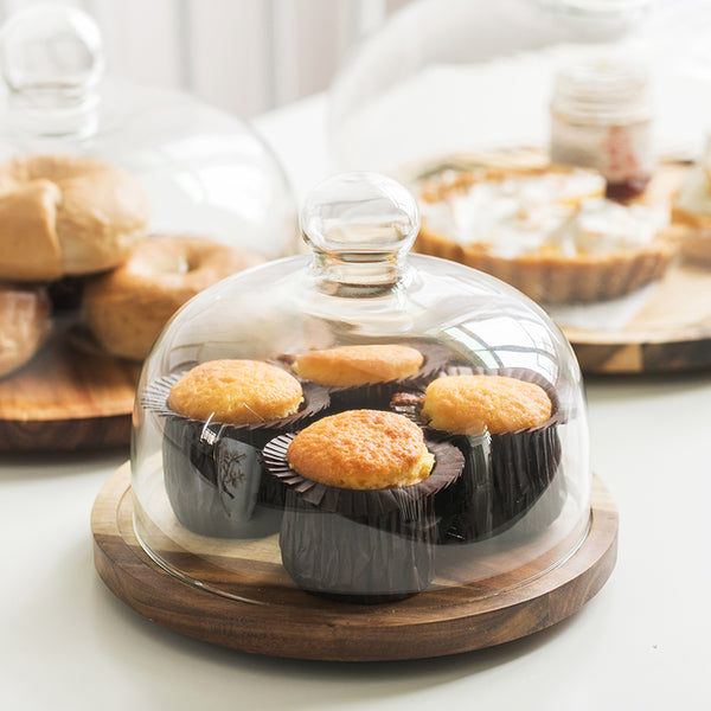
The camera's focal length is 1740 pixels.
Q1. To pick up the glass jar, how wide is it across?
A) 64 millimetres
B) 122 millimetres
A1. A) 64 millimetres

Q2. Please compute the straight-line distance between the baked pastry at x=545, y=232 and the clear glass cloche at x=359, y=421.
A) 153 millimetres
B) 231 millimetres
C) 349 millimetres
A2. C) 349 millimetres

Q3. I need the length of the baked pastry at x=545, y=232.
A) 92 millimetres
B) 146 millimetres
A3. B) 146 millimetres

